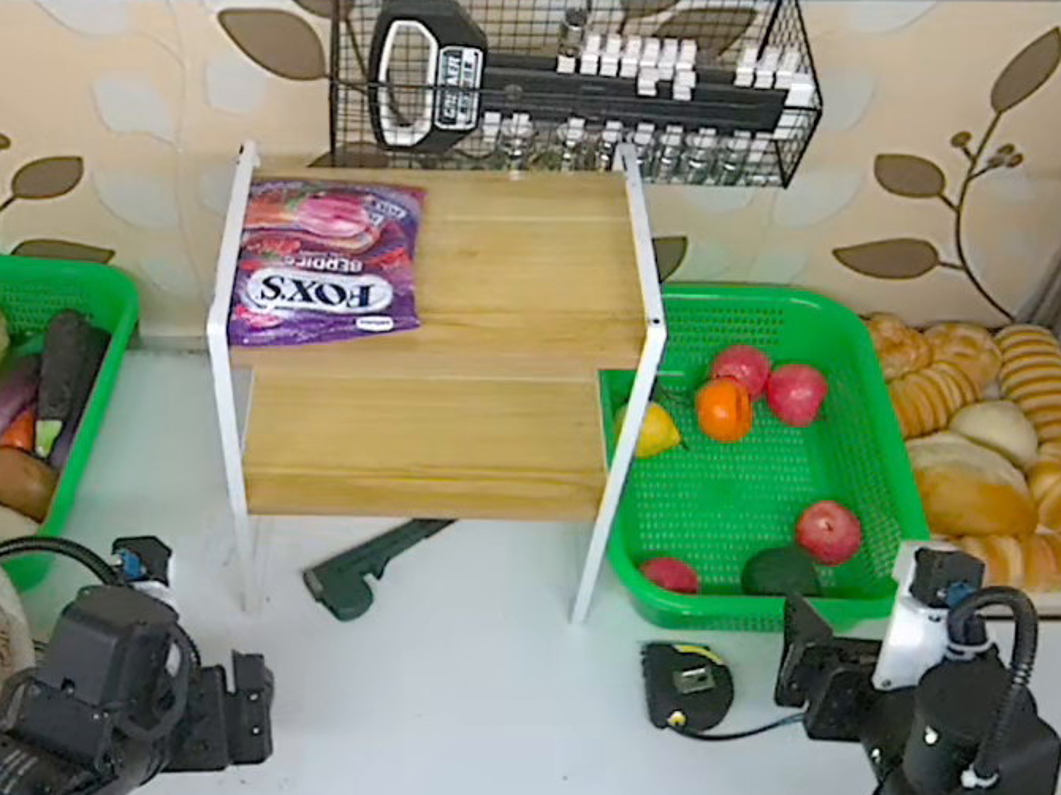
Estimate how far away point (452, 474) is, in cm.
91.0
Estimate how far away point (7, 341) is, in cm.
115.7
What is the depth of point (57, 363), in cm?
110.8
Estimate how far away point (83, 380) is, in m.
1.112
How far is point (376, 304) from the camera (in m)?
0.764
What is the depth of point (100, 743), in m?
0.596
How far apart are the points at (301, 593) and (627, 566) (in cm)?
28.8
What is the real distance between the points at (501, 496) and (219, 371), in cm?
25.2
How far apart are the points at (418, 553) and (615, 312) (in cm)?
35.4
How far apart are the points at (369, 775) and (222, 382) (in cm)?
44.4
